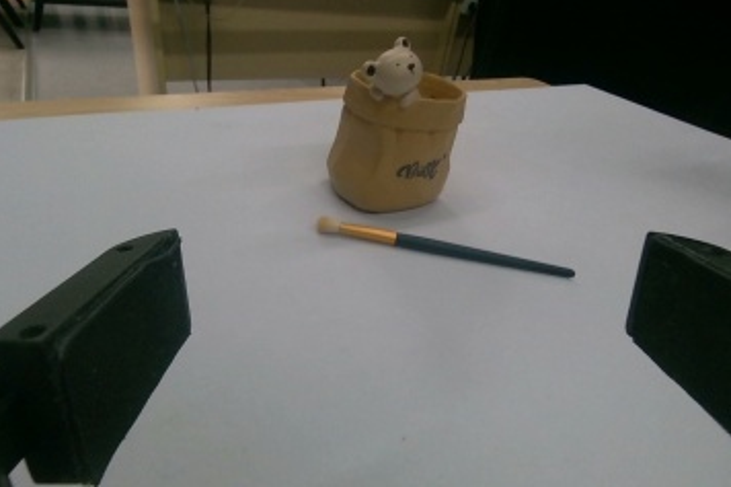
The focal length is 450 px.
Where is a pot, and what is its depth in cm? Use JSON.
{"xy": [395, 144], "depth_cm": 27.0}
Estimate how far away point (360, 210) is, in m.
0.299
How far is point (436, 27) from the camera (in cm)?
188.6
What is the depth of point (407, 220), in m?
0.296
